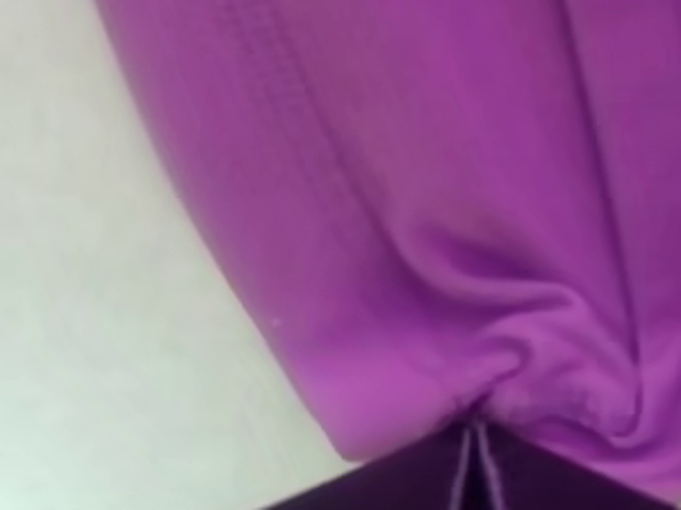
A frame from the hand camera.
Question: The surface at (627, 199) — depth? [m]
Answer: Roughly 0.114 m from the viewpoint.

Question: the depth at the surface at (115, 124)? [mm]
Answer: The surface at (115, 124) sits about 103 mm away.

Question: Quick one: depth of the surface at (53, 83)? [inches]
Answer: Roughly 4.0 in.

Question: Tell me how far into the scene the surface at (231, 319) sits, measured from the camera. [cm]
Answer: 11.7 cm.

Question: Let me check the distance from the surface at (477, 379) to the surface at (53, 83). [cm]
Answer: It comes to 7.6 cm.

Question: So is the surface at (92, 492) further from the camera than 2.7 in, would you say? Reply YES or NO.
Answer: YES

